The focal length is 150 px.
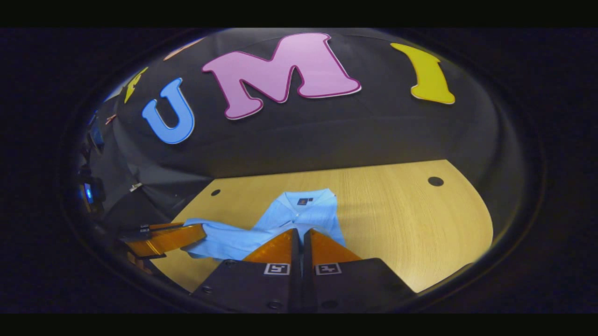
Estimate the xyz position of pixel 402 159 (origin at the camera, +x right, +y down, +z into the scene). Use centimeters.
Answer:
(36.3, -4.8, 43.8)

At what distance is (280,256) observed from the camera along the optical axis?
0.086 m

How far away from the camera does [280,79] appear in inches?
11.63

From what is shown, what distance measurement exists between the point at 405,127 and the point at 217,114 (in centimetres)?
57.4

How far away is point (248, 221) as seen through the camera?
40.8 centimetres

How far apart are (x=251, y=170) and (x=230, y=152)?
0.401 ft

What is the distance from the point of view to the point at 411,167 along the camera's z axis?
41.3cm

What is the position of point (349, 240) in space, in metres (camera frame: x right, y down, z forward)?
(0.107, 0.168, 0.279)

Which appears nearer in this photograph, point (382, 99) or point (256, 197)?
point (382, 99)

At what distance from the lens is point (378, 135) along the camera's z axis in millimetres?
381

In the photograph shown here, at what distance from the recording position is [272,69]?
276mm

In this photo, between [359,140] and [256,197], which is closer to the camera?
[359,140]

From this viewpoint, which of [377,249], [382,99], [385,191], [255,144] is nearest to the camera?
[377,249]

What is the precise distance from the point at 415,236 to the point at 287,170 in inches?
19.09

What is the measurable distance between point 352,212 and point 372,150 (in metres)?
0.233

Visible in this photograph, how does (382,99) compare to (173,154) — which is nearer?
(382,99)

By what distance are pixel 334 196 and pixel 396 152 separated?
10.69 inches

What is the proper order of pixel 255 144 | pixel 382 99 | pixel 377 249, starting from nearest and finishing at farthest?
pixel 377 249 < pixel 382 99 < pixel 255 144

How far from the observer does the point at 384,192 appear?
367 millimetres

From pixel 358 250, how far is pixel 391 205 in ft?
0.520

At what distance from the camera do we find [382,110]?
319 mm

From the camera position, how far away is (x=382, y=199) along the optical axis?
0.350m

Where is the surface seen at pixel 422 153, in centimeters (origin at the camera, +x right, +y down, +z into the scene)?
(43.4, -7.4, 39.4)
